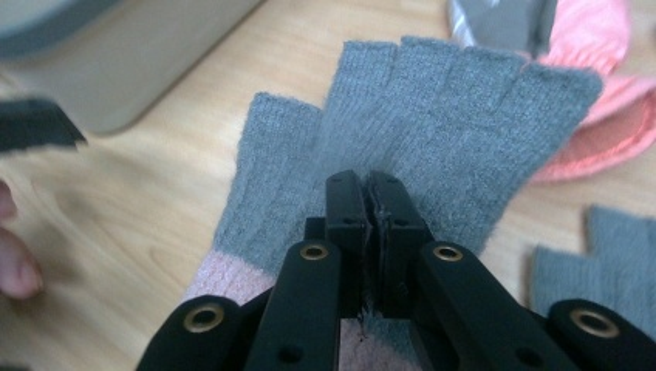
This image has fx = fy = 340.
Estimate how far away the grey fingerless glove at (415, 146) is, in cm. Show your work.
True size ≈ 15.0 cm
Edge pixels: (232, 185), (585, 111)
Size in pixels = √((585 − 232)² + (185 − 111)²) = 361 px
Distance from the camera = focal length × true size ÷ size in pixels = 340 × 15.0 ÷ 361 = 14.1 cm
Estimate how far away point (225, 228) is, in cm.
16.4
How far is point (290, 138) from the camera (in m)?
0.166
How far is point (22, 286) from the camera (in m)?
0.159
